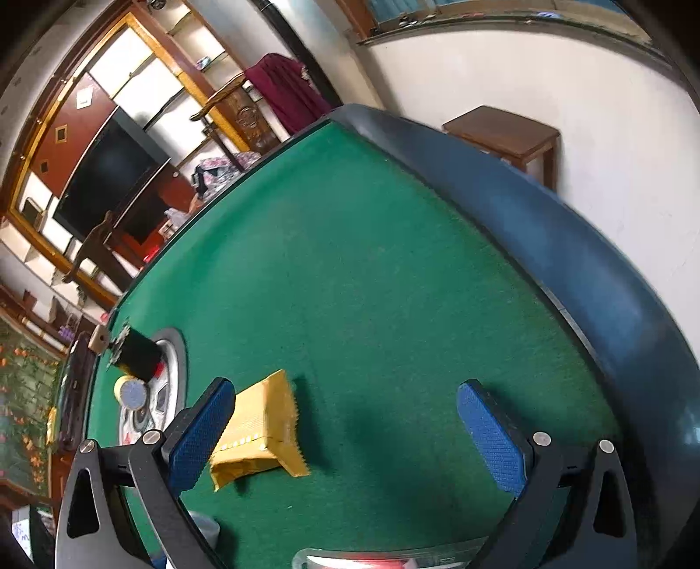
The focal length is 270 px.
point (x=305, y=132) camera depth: 0.448 meters.
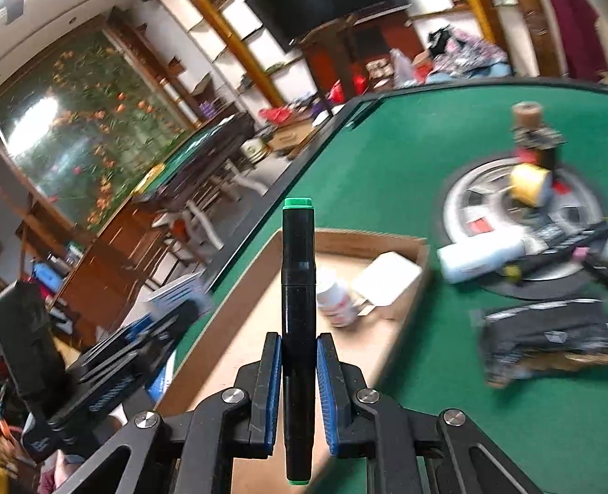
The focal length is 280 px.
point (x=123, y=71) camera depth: 2.290 meters.
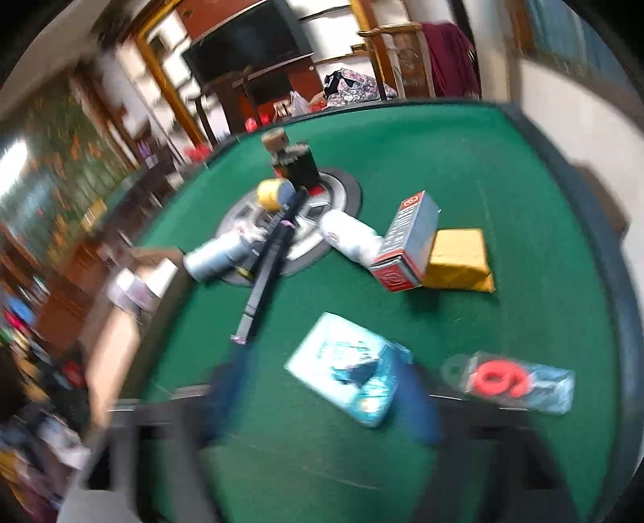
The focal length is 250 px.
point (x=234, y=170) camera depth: 0.498 meters.
